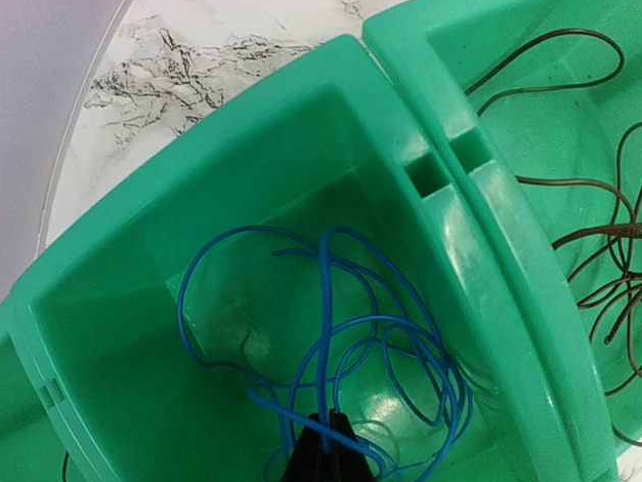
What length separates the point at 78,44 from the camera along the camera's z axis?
0.637 feet

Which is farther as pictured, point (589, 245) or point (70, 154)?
point (70, 154)

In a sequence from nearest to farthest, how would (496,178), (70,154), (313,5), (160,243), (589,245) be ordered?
(496,178)
(160,243)
(589,245)
(313,5)
(70,154)

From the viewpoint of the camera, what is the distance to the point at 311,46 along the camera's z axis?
0.14 meters

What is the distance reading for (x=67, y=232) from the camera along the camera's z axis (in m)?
0.07

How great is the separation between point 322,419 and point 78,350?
0.250ft

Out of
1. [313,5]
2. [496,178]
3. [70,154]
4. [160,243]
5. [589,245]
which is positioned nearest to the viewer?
[496,178]

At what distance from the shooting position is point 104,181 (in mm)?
162

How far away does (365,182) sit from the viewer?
0.14m

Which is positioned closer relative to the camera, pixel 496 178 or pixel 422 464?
pixel 496 178

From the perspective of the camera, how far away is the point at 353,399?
14.0 centimetres

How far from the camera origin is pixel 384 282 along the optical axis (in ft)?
0.45

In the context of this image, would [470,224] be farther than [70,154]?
No

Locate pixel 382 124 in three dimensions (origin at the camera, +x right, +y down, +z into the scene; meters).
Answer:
(0.011, -0.022, 0.062)

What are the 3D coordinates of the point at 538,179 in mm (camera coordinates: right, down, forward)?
(93, -26, 126)

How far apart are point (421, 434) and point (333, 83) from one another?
14.5 centimetres

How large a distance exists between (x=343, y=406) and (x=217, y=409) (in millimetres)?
55

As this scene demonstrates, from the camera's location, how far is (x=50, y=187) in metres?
0.21

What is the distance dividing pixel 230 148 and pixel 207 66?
0.383 feet

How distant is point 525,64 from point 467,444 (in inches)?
6.57

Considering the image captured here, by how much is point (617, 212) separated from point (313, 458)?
0.16 meters

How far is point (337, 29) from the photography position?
14.4cm

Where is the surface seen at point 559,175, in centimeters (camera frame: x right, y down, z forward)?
(10.5, -2.9, 12.6)
